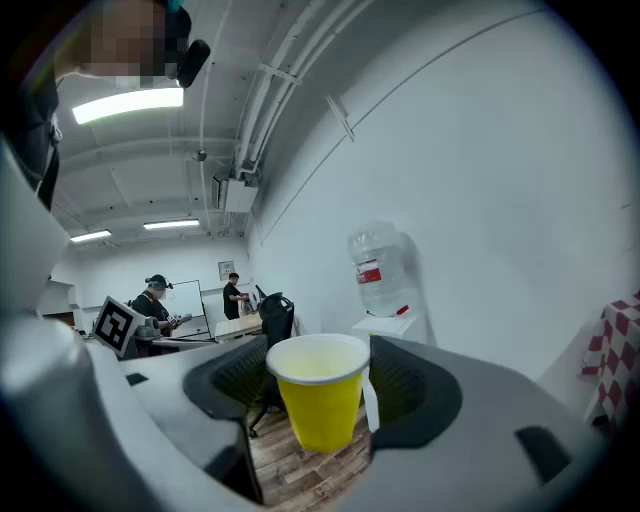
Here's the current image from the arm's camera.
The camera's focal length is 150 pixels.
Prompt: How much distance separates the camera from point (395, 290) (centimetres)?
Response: 64.0 centimetres

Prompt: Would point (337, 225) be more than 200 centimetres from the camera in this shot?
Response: Nope

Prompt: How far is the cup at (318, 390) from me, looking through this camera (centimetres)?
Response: 6.2 centimetres

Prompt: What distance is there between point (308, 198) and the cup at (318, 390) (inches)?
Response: 60.9 inches

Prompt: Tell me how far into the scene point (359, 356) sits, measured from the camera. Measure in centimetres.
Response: 7.8 centimetres

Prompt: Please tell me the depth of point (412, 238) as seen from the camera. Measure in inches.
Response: 28.6 inches

